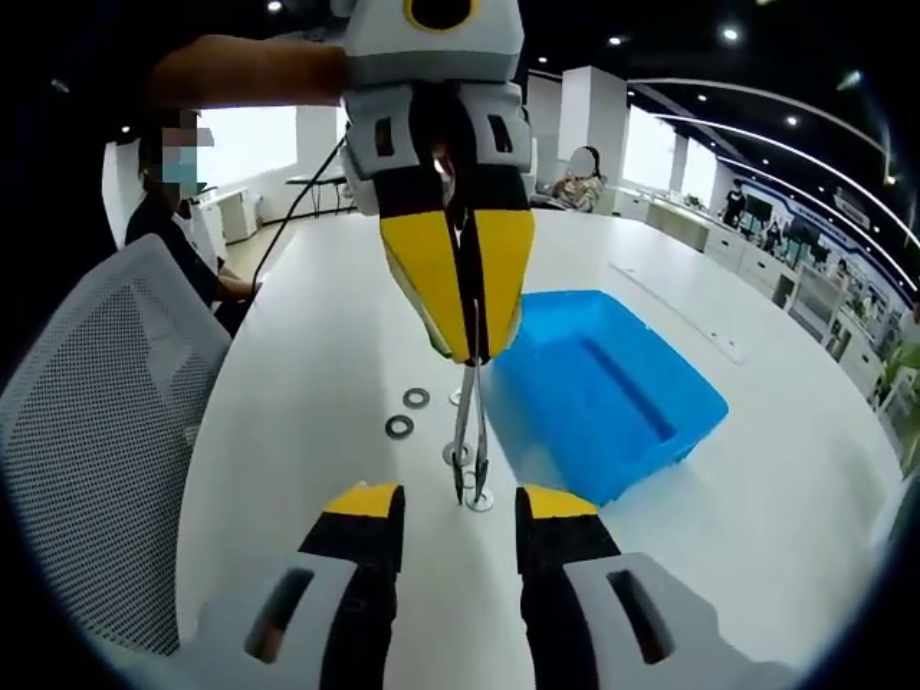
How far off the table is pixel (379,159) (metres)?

0.160

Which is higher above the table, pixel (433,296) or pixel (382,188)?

pixel (382,188)

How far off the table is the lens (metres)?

0.163

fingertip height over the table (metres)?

0.037

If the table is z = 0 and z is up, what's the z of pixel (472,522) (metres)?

0.000

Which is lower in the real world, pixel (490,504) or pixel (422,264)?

pixel (490,504)

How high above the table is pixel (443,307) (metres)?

0.119

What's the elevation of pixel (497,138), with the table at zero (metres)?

0.169

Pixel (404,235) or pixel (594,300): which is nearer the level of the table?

pixel (594,300)

